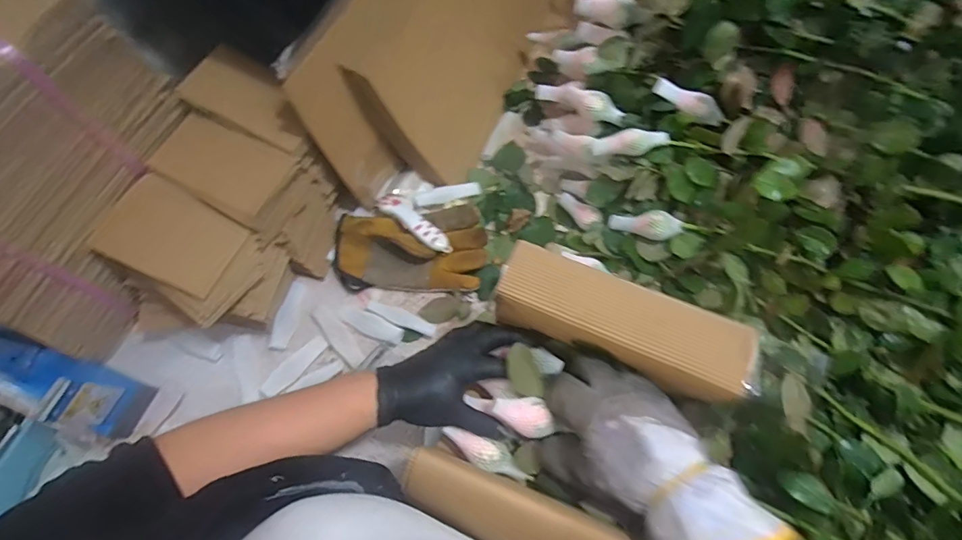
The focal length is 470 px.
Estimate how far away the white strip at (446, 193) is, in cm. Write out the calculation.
Edges: (412, 200), (481, 189)
Physical span ~ 9.6 cm
Apparent span = sqrt((481 - 412)**2 + (200 - 189)**2) = 70 px
Depth = focal length * physical span / apparent span = 470 * 9.6 / 70 = 64.5 cm
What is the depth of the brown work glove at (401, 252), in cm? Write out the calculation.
Edges: (334, 251), (486, 254)
Physical span ~ 19.7 cm
Apparent span = sqrt((486 - 334)**2 + (254 - 251)**2) = 152 px
Depth = focal length * physical span / apparent span = 470 * 19.7 / 152 = 60.9 cm
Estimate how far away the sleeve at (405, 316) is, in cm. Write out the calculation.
Edges: (368, 303), (435, 332)
Physical span ~ 9.4 cm
Apparent span = sqrt((435 - 368)**2 + (332 - 303)**2) = 73 px
Depth = focal length * physical span / apparent span = 470 * 9.4 / 73 = 60.5 cm
